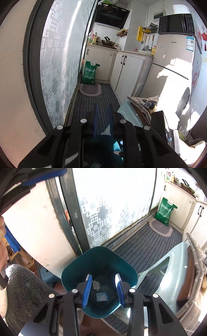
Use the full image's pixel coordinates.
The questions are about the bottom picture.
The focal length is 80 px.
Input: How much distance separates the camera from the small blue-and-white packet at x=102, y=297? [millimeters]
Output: about 440 millimeters
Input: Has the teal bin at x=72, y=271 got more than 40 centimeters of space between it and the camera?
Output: nope
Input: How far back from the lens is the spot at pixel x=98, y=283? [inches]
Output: about 19.5 inches
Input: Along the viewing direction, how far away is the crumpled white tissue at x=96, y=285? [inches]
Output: about 19.2 inches
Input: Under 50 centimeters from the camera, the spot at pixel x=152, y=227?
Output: nope
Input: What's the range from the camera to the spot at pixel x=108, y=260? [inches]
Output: about 14.1 inches
